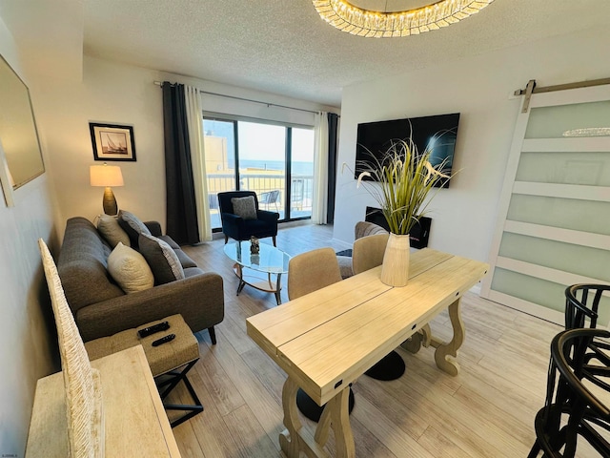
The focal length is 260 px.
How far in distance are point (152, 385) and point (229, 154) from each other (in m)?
4.24

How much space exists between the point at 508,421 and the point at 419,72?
3467 mm

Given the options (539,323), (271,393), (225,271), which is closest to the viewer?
(271,393)

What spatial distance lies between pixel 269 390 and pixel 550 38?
368 centimetres

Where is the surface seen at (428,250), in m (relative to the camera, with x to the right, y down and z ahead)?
(0.99, 0.17, 2.07)

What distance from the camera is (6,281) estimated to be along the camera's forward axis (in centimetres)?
104

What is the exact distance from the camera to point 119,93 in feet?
11.3

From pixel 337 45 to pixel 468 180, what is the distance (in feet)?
6.65

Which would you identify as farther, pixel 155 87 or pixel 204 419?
pixel 155 87

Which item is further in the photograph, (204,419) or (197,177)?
(197,177)

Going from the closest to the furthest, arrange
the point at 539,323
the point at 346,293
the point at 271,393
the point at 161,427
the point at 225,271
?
the point at 161,427 → the point at 346,293 → the point at 271,393 → the point at 539,323 → the point at 225,271

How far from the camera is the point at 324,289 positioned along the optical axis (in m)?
1.40

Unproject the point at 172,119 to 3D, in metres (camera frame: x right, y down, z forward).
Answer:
(-1.93, -1.59, 3.77)

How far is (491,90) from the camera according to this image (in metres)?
2.68

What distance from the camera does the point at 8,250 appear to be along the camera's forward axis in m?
1.13

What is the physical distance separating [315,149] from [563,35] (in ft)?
12.8

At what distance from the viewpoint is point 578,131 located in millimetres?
2209

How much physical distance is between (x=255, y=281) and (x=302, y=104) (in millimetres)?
3832

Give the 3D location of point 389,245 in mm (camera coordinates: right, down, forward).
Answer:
(468, 92, 1437)

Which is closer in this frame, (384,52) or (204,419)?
(204,419)

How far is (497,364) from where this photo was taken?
191cm

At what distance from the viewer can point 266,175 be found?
5.39m

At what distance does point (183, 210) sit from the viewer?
13.5 feet
